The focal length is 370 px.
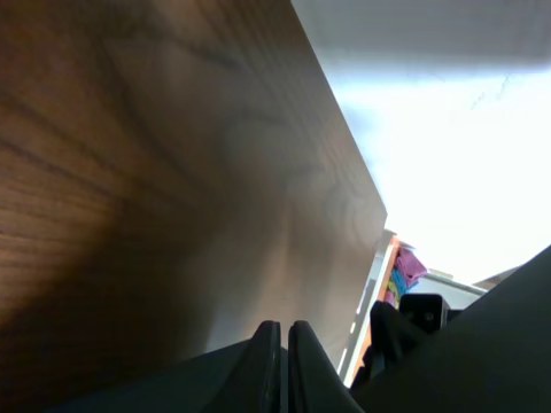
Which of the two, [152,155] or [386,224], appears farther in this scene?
[386,224]

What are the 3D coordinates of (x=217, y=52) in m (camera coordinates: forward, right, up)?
(0.205, -0.032, 0.085)

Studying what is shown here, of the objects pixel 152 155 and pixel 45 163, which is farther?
pixel 152 155

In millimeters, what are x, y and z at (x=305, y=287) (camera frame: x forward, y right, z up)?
(489, 40, -106)

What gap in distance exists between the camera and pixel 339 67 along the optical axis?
0.329 metres

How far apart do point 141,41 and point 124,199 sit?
0.229 feet

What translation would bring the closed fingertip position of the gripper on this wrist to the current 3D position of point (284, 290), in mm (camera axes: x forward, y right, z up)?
(320, 9, -60)

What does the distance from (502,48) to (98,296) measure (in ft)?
0.940

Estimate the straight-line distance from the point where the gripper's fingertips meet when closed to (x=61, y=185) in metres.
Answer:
0.105

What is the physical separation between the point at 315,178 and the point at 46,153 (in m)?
0.298

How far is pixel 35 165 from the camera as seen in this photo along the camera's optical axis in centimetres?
13.3

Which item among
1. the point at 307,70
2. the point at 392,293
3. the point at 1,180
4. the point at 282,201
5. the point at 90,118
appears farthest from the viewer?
the point at 392,293

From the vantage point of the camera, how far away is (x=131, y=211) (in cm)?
18.1

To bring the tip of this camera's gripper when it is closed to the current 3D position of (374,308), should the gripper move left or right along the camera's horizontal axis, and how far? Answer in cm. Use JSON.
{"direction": "right", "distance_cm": 7.2}

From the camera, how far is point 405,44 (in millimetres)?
272

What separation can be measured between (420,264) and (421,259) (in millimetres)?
111

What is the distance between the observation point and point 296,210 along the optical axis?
0.381m

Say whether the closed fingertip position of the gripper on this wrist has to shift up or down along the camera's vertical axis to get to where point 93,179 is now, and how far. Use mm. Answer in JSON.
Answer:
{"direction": "up", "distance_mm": 45}

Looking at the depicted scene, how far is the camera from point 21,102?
0.124 meters

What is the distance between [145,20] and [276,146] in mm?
155

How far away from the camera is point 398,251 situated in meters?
1.375

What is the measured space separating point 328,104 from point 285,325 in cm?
26.1

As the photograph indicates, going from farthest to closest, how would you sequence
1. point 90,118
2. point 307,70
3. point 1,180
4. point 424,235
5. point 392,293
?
point 392,293
point 424,235
point 307,70
point 90,118
point 1,180

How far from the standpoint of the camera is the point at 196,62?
0.634 ft

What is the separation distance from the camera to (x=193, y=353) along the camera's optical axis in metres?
0.271

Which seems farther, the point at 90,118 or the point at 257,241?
the point at 257,241

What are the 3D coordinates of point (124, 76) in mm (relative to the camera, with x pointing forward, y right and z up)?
(156, -63, 54)
